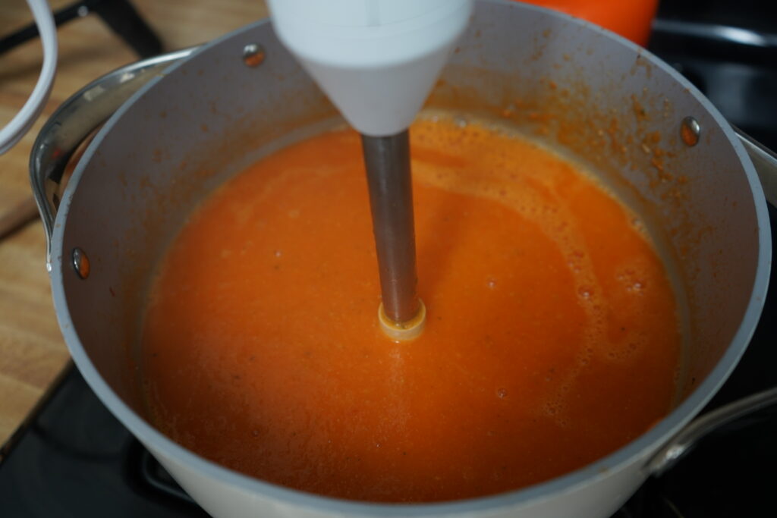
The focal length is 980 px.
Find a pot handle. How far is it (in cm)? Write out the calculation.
Pixel: (83, 127)
Opposite edges: (33, 194), (193, 46)
Size in the image = sqrt((193 - 33)^2 + (194 - 46)^2) = 218 px
Real size: about 10.7 cm
Distance from the camera = focal length * real size / size in the image = 980 * 10.7 / 218 = 48.1 cm
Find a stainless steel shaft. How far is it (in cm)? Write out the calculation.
Pixel: (392, 221)
Opposite edges: (385, 137), (401, 322)
Size in the image = sqrt((401 - 385)^2 + (322 - 137)^2) = 186 px
Real size: about 8.0 cm
Distance from the camera = focal length * real size / size in the image = 980 * 8.0 / 186 = 42.2 cm
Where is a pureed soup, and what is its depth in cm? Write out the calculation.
Pixel: (480, 353)
Opposite edges: (142, 337), (674, 315)
Size in the image = sqrt((674 - 142)^2 + (337 - 315)^2) = 532 px
Real size: about 28.1 cm
Distance from the camera = focal length * real size / size in the image = 980 * 28.1 / 532 = 51.8 cm
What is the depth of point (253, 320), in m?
0.523
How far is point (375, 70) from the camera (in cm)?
33.4
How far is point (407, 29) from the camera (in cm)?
32.7
